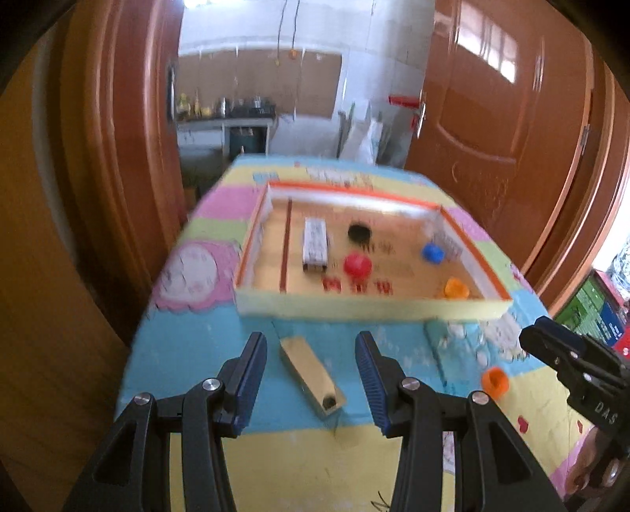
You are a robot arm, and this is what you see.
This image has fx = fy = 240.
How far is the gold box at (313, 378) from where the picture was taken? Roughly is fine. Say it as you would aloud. six inches
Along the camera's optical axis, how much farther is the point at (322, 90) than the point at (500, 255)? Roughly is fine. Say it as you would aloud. fifty-one inches
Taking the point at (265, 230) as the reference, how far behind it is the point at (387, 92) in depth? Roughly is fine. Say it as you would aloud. fifty-five inches
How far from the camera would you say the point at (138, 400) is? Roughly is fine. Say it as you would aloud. two inches
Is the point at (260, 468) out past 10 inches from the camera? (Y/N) N
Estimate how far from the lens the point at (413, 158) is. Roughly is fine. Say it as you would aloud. forty-one inches
